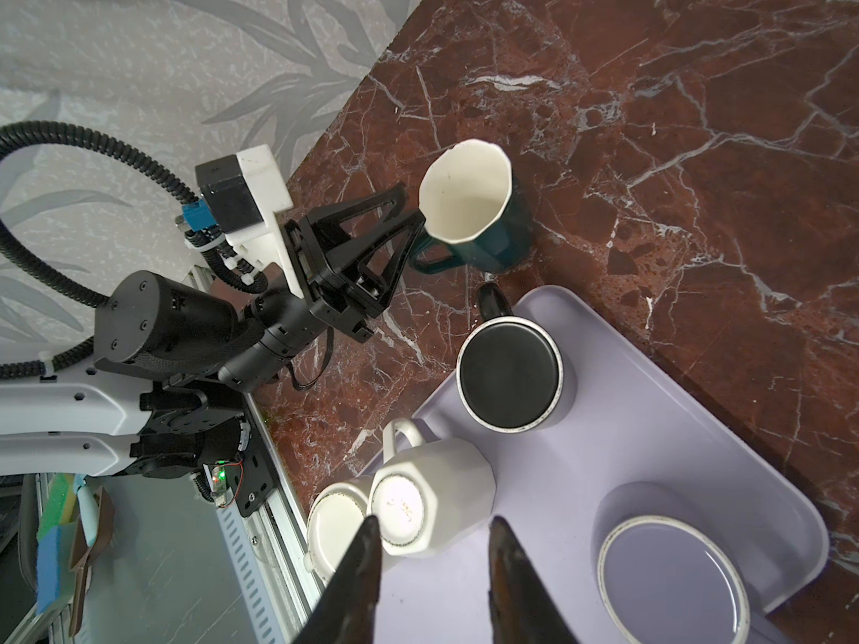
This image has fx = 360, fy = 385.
camera-to-teal mug at (480, 193) distance ... 32.1 cm
TCP line-up move for the teal mug at (480, 193) ... 4.1 cm to the right and 4.2 cm up
